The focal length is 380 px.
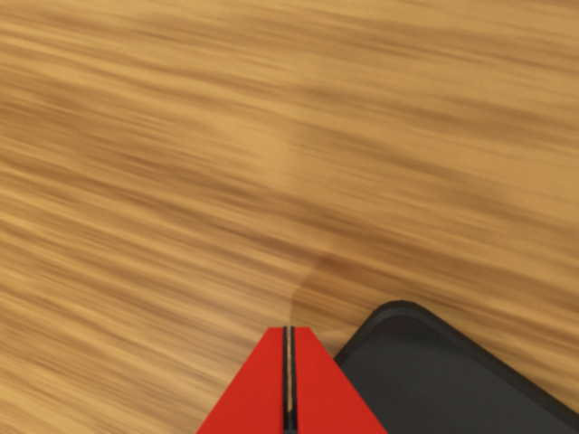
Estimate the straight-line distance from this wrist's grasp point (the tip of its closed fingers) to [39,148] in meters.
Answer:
0.109

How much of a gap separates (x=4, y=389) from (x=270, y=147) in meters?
0.167

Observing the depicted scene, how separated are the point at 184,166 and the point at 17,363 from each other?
0.123 metres

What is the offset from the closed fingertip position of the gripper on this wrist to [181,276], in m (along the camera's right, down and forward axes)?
(-0.037, -0.017, 0.013)

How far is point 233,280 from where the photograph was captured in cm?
12.7

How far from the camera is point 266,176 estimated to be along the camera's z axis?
0.116 meters

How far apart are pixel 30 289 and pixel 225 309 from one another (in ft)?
0.277

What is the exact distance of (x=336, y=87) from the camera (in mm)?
105

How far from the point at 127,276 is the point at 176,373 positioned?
0.041 meters

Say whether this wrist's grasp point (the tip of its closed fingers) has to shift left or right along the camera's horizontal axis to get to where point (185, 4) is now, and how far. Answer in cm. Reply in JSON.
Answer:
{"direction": "left", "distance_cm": 3.0}

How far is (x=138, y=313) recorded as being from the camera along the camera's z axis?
0.141 m

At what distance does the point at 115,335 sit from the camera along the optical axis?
146mm

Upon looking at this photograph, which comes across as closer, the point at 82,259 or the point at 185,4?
the point at 185,4

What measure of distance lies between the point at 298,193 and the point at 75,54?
0.085 meters

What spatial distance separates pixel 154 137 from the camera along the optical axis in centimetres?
12.2

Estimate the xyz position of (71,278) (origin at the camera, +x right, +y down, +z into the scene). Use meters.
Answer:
(-0.083, 0.024, 0.145)

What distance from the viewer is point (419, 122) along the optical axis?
3.99 inches

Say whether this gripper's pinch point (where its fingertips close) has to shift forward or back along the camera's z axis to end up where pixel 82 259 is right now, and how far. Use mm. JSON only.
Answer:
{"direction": "forward", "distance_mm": 23}

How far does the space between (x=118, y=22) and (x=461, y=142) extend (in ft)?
0.350

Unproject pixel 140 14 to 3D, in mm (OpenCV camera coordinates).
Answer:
(-44, -61, 114)

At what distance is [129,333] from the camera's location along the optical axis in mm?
144

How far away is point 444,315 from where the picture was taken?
0.112 metres

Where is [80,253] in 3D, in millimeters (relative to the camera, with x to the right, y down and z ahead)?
(-78, 14, 141)

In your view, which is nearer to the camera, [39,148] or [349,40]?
[349,40]
